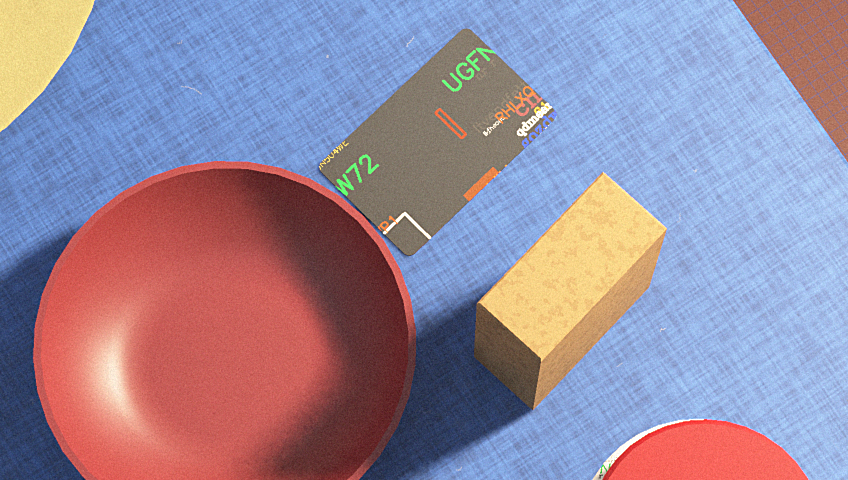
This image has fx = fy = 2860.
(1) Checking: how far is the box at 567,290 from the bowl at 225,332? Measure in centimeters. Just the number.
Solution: 16.0
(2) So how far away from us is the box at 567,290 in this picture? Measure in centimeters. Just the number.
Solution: 105.0
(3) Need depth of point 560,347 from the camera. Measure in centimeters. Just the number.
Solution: 106.0
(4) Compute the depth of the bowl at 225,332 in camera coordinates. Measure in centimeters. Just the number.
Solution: 114.0
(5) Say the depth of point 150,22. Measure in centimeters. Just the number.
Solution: 117.7
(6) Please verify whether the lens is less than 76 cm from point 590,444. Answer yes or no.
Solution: no
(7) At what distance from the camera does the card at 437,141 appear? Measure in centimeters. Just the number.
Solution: 116.3
